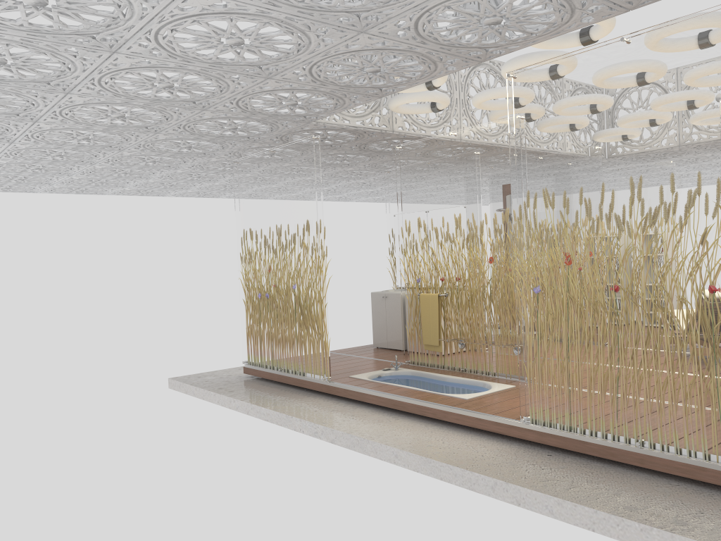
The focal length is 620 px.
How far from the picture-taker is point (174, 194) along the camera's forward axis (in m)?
13.1

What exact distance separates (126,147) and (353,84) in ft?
12.0

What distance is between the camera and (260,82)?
205 inches

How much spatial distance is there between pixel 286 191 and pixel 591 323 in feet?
12.8

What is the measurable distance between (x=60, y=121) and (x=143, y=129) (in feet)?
2.75

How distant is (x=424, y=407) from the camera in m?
5.47

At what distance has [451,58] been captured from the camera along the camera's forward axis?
4.80m

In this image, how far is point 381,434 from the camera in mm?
5139

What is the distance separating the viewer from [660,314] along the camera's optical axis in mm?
3812

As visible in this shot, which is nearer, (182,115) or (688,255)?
(688,255)

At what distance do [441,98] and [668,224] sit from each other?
373 cm

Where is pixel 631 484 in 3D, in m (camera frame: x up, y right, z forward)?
(-1.31, 1.65, 3.80)

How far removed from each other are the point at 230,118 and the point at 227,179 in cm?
468

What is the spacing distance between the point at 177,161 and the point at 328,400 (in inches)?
177

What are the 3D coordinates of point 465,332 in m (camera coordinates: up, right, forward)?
(-0.66, 1.12, 6.70)

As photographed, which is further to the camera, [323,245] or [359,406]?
[323,245]

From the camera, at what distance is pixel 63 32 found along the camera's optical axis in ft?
12.9

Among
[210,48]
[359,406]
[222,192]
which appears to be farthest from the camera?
[222,192]

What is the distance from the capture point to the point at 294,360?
23.1ft

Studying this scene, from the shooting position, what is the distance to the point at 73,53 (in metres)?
4.32

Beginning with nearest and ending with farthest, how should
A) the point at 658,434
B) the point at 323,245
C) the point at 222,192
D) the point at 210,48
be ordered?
1. the point at 658,434
2. the point at 210,48
3. the point at 323,245
4. the point at 222,192

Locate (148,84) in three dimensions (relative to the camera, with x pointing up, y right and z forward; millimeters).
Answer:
(1526, -1740, 5136)

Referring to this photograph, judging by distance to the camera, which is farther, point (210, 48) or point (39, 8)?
point (210, 48)
